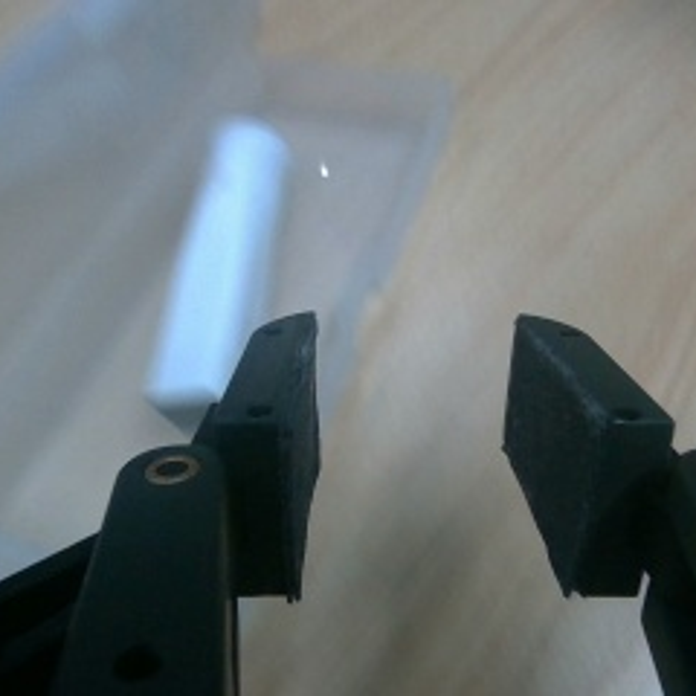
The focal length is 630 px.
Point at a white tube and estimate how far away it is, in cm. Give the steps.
Pixel: (221, 262)
Endpoints: (178, 261), (261, 287)
Size in pixels = sqrt((261 - 178)^2 + (287 - 261)^2) = 87 px
Physical size ≈ 2.4 cm
Distance = focal length * physical size / size in pixels = 630 * 2.4 / 87 = 17.4 cm
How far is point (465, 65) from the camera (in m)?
0.24
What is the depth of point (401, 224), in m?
0.20
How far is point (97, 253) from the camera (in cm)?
20.2
